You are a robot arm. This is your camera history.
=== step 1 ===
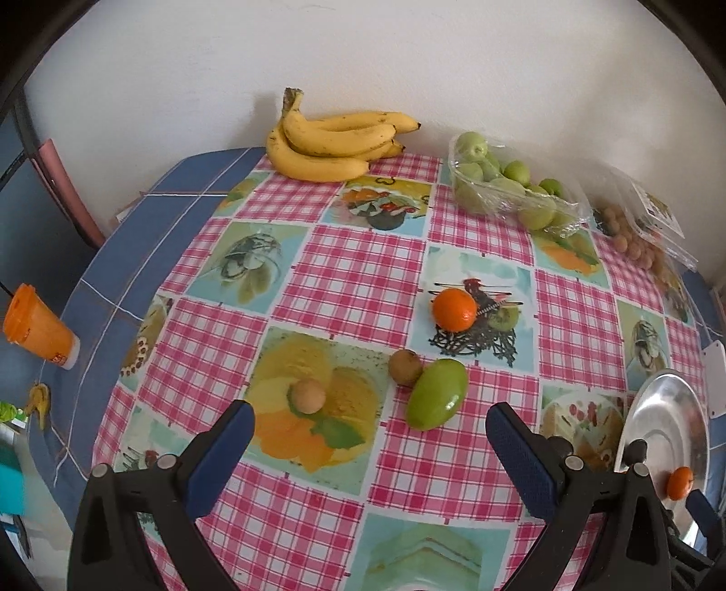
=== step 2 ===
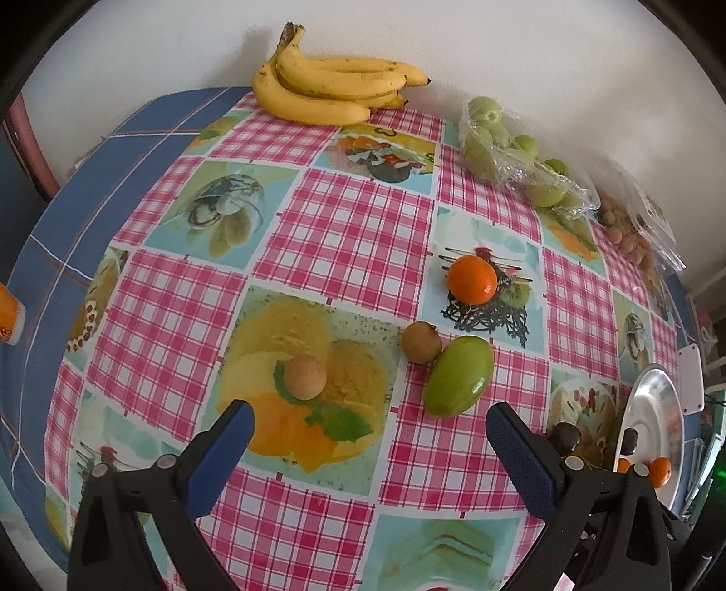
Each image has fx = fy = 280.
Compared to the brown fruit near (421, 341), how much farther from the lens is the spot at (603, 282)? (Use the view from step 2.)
0.080 metres
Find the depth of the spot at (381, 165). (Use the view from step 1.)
0.366 metres
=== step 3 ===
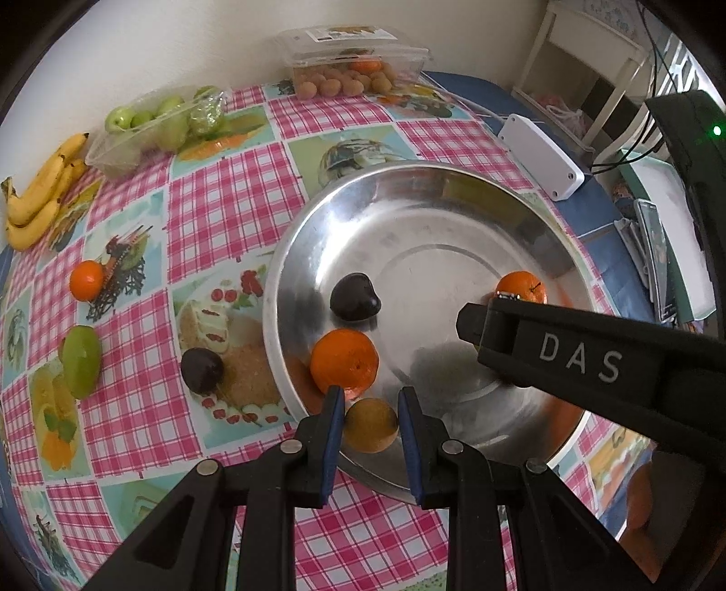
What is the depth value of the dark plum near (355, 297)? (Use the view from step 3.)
0.158 metres
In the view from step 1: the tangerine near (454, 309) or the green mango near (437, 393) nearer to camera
the green mango
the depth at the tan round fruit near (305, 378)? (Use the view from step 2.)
0.149 metres
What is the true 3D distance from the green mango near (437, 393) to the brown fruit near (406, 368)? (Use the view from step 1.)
0.031 metres
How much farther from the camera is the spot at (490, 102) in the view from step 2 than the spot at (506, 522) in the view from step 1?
0.080 metres
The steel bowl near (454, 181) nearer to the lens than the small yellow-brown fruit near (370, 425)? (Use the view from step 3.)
nope
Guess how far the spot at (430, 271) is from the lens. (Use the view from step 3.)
0.193 metres
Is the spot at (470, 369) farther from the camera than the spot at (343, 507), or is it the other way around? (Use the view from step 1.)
the spot at (470, 369)
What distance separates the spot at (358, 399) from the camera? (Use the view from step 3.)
0.156 metres
